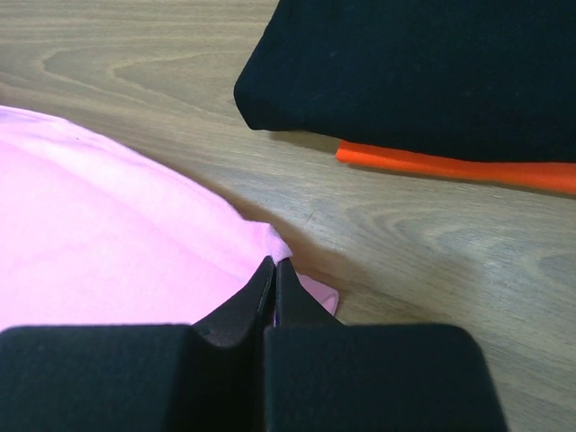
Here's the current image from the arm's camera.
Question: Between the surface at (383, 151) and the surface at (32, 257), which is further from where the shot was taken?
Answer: The surface at (32, 257).

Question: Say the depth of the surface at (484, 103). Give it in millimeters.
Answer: 144 mm.

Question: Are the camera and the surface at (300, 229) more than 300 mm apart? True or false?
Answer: False.

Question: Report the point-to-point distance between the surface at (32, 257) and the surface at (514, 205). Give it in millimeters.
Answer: 358 mm.

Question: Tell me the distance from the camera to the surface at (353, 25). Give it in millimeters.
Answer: 184 mm.

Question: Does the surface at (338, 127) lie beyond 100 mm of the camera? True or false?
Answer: True.

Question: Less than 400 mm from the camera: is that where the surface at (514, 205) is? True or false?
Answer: True.

